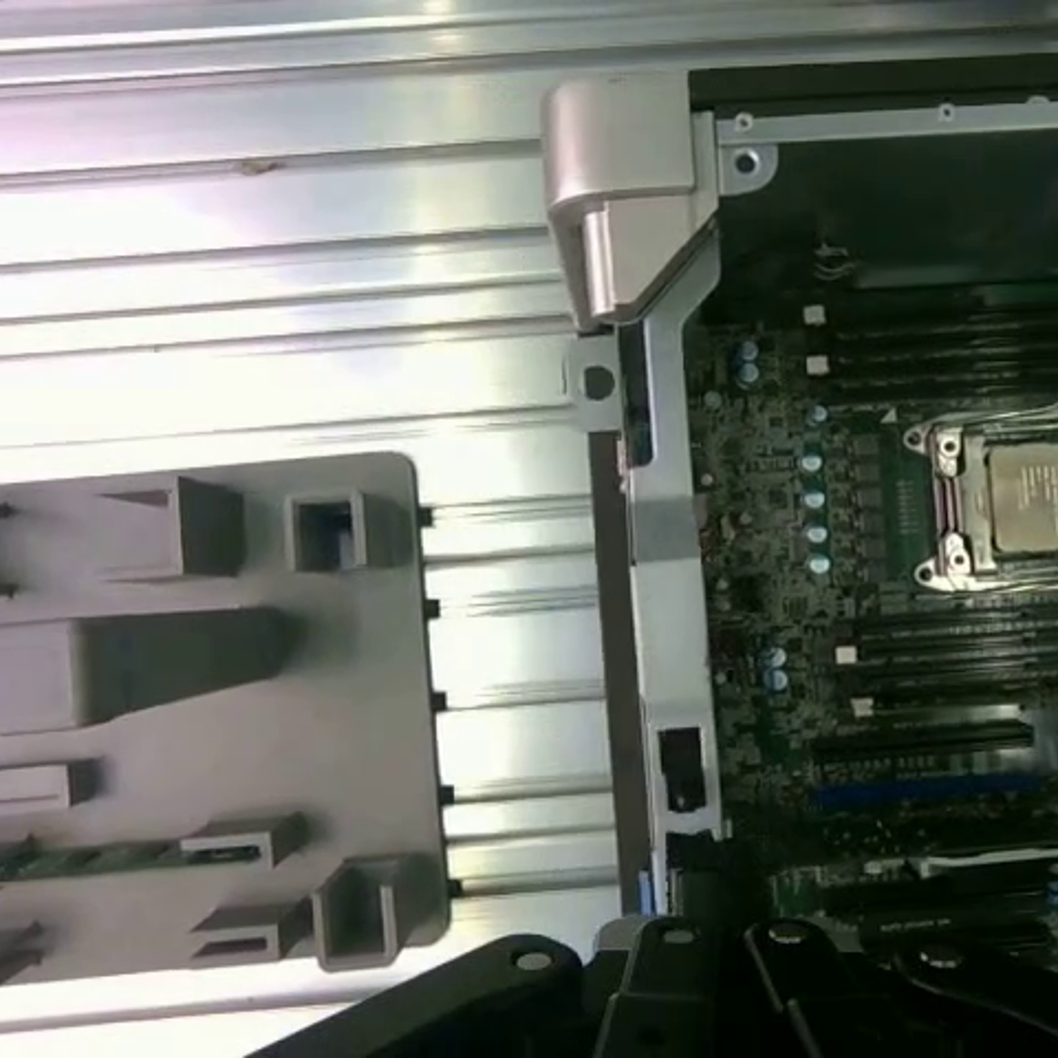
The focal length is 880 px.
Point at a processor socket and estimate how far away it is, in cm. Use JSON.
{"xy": [1034, 486], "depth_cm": 35.4}
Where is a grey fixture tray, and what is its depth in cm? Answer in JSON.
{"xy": [197, 728], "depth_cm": 36.1}
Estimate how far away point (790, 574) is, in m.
0.36
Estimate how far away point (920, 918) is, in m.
0.35
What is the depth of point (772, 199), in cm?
25.8
